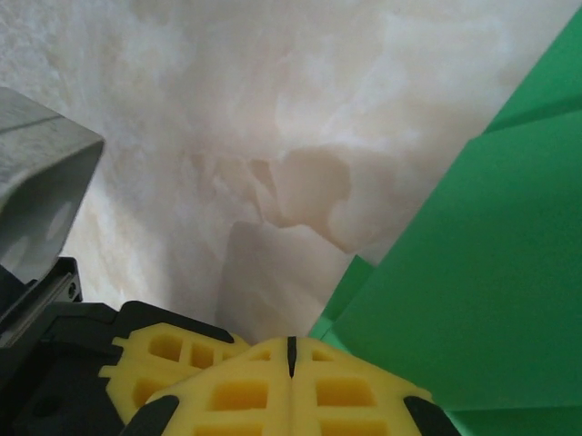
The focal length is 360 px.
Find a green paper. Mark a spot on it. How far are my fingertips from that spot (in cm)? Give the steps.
Where the fingertips would meet: at (293, 356), depth ≈ 9.3 cm
Green paper: at (469, 309), depth ≈ 7.9 cm
Ahead = object depth - fingertip depth = 7.9 - 9.3 = -1.4 cm
Right of the fingertips ≈ 3.9 cm
Down from the fingertips ≈ -1.6 cm
Total distance = sqrt(ahead^2 + right^2 + down^2) = sqrt((-1.4)^2 + 3.9^2 + (-1.6)^2) = 4.4 cm
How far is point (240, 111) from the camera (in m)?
0.122
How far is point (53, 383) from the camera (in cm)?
9.1
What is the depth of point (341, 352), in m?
0.081
